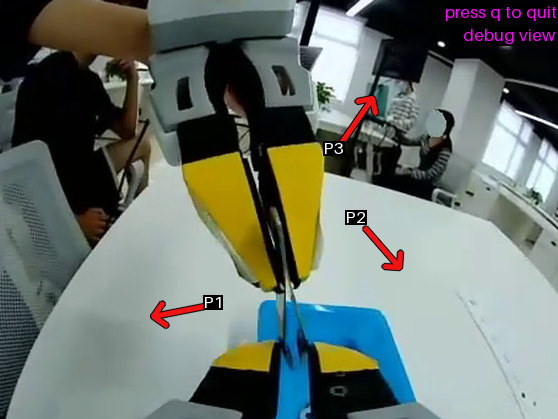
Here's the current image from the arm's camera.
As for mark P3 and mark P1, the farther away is mark P3.
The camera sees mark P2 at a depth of 0.40 m.
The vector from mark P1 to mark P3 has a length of 1.91 m.
